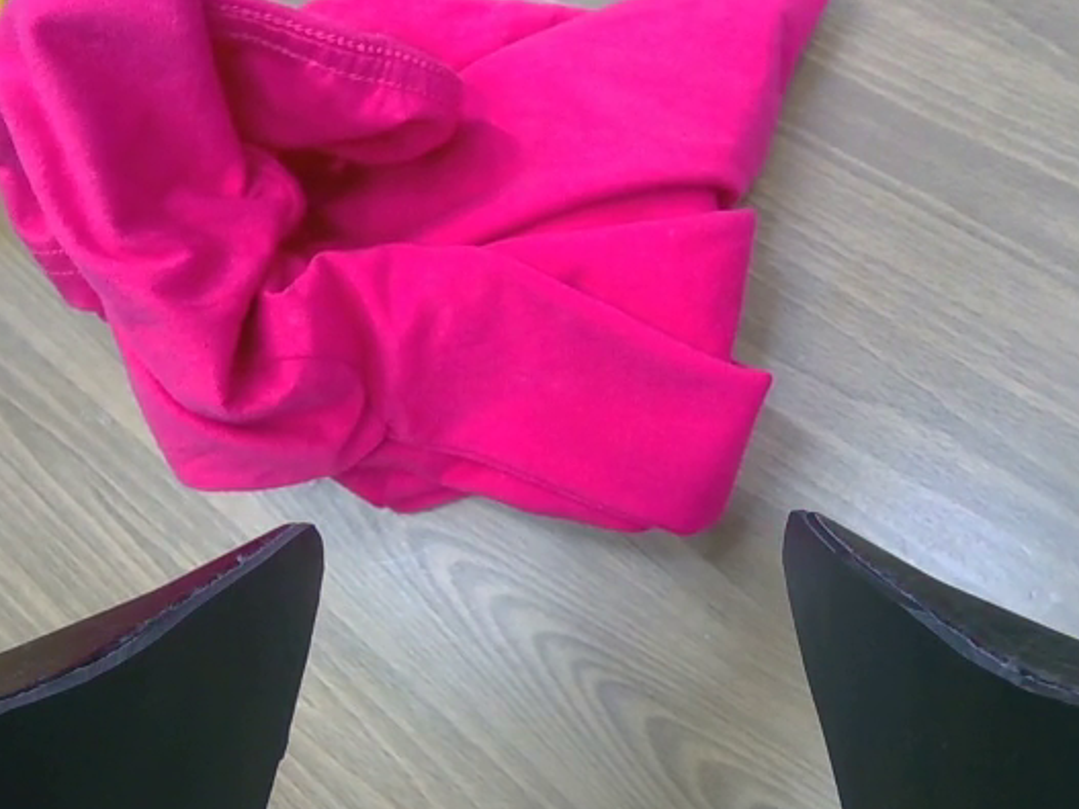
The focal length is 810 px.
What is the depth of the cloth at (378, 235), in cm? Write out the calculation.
Physical size ≈ 21.3 cm
Opposite edges: (24, 237), (753, 233)
Size in the image = √((753 - 24)² + (237 - 233)²) = 729 px
Depth = focal length × physical size / size in the image = 810 × 21.3 / 729 = 23.7 cm
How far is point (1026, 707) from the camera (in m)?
0.070
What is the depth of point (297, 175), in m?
0.272
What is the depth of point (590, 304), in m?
0.232
